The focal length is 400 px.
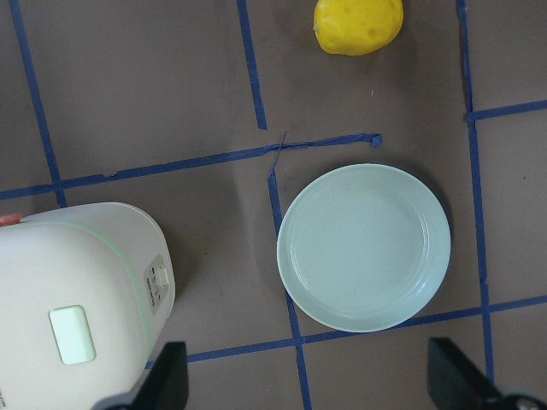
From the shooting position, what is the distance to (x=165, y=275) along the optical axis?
399mm

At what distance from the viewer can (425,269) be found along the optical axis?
0.47 m

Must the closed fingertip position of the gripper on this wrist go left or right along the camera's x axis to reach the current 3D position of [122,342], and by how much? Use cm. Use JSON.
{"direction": "left", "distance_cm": 13.1}

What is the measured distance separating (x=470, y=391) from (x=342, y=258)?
1.174ft

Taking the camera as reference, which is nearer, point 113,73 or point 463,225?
point 113,73

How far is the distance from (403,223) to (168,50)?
331 millimetres

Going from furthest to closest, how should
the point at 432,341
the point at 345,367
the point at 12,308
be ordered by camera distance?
the point at 345,367 → the point at 12,308 → the point at 432,341

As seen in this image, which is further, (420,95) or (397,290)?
(397,290)

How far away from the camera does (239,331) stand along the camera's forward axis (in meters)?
0.49

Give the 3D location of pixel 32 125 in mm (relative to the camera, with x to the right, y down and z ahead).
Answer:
(-277, -87, 443)

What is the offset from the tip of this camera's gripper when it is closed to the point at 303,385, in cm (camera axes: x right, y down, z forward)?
(2.1, 17.5, 34.5)

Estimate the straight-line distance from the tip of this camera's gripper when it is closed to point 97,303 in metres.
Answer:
0.20

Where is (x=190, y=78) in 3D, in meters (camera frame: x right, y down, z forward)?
(-0.099, -0.138, 0.440)

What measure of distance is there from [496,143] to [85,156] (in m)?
0.47

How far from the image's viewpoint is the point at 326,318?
47.2 centimetres

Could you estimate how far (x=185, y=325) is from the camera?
1.602 feet

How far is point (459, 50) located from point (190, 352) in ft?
1.57

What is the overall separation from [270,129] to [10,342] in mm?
311

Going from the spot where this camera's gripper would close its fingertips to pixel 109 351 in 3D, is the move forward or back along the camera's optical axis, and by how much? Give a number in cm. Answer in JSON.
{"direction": "forward", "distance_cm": 14.0}

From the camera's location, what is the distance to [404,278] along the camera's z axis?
47.6cm

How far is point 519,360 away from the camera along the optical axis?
50.7 cm

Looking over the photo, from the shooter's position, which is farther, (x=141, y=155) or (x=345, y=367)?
(x=345, y=367)

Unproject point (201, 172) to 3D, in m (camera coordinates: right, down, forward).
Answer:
(-0.090, -0.034, 0.457)

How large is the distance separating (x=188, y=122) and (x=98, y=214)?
0.488 feet

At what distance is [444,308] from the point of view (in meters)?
0.49

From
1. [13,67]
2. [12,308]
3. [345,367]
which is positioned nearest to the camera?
[12,308]

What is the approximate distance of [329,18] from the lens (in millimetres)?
388
